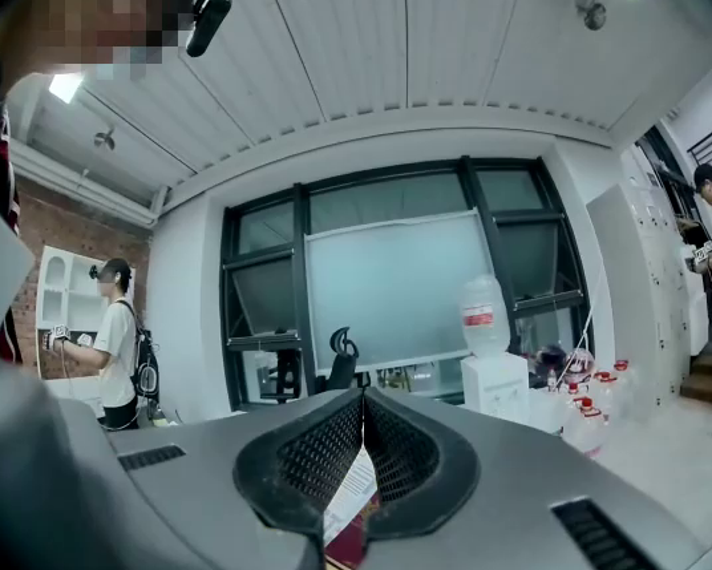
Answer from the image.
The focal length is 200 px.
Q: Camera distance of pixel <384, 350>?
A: 1.58 m.
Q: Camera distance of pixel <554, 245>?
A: 1.44 m.
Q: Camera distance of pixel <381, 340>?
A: 1.59 m.
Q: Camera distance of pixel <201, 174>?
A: 1.76 m.
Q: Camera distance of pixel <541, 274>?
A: 1.50 m.
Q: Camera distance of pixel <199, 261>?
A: 1.67 m.
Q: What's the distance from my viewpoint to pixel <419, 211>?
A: 1.78 m.
